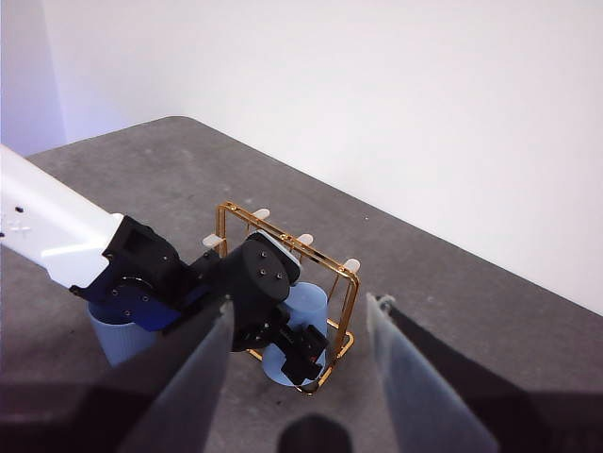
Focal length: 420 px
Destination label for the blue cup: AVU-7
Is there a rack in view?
Yes, a gold-coloured one.
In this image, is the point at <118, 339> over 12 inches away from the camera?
Yes.
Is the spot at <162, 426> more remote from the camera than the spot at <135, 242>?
No.
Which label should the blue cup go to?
The blue cup should go to AVU-7.
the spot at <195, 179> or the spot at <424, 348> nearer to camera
The spot at <424, 348>.
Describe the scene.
A white and black robot arm reaches over a dark grey surface toward a gold-coloured wire rack holding a blue cup. Another blue cup is partly hidden behind the arm. A plain pale wall is in the background, and blurry gripper fingers show at the bottom edge.
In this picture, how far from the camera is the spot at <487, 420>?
3 inches.
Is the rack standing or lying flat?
The rack is standing up on the surface.
